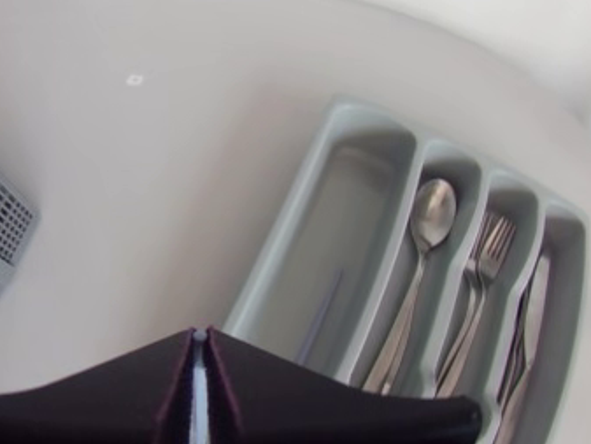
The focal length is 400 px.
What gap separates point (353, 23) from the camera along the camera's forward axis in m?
0.49

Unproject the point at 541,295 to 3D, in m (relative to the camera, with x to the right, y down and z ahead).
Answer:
(0.246, 0.067, 0.334)

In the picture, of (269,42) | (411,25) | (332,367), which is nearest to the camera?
(332,367)

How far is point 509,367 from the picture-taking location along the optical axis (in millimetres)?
300

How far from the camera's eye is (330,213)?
0.36m

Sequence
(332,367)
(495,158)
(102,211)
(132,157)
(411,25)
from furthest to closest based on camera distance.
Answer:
(411,25) → (495,158) → (132,157) → (102,211) → (332,367)

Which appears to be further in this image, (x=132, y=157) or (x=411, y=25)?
(x=411, y=25)

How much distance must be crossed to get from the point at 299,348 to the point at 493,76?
442mm

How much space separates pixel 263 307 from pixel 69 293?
0.17 metres

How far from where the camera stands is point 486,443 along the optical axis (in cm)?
23.8

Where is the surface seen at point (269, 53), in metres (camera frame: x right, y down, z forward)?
(-0.024, -0.203, 0.452)

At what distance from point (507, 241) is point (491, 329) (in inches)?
3.24

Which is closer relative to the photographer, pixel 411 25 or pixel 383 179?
pixel 383 179

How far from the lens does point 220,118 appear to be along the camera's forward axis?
40.1 cm

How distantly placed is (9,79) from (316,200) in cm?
44.4

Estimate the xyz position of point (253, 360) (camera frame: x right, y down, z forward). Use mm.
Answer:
(-7, 26, 73)

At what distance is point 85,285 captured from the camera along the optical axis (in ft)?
1.02

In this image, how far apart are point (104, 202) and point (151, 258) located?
7.9cm

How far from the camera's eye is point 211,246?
337 millimetres

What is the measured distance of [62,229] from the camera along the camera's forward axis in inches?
13.02

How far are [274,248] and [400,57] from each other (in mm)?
333

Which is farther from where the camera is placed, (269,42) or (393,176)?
(269,42)

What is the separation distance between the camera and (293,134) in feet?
1.31
